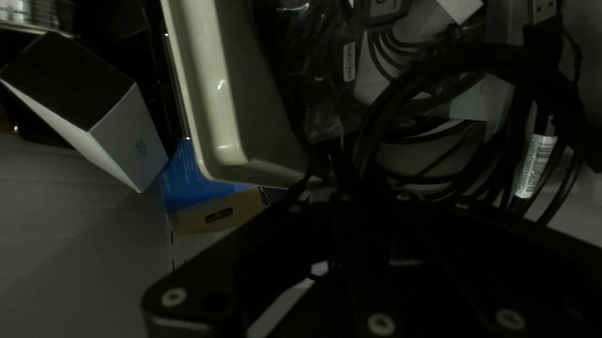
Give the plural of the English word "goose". Geese
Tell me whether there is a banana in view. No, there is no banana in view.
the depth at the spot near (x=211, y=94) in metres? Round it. 0.14 metres.
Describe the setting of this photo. It shows a cluttered jumble of cables, boxes and plastic packaging beside a plain greyish surface.
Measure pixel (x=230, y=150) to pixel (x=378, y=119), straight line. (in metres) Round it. 0.07 metres.
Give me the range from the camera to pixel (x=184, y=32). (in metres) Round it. 0.14 metres.
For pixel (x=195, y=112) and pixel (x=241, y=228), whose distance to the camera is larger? Pixel (x=195, y=112).
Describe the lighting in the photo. Dim, with dark shadows
